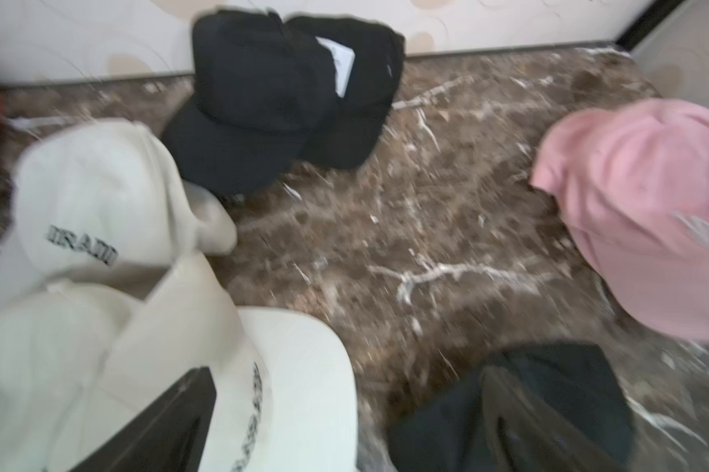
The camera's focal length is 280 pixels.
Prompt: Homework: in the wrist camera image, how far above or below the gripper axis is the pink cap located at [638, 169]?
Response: Up: 4 mm

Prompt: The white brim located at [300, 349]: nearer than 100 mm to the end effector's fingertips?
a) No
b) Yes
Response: a

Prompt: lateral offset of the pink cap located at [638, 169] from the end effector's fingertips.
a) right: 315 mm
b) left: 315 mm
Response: a

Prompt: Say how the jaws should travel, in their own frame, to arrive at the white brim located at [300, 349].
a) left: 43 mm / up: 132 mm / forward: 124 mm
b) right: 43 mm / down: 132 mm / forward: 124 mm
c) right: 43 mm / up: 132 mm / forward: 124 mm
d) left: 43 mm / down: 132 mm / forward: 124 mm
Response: d

